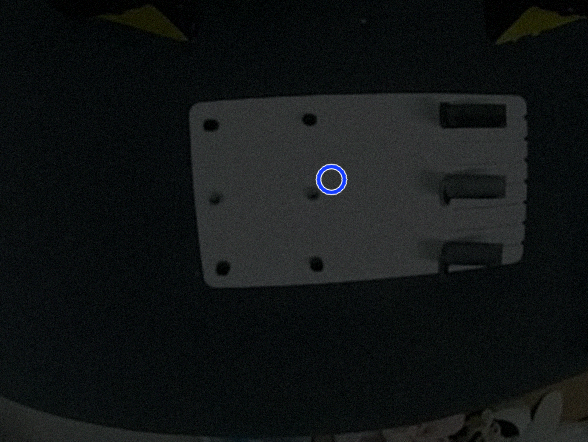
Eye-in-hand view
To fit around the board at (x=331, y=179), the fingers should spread 16.0 centimeters.
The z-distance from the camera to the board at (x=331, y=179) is 32.3 centimeters.
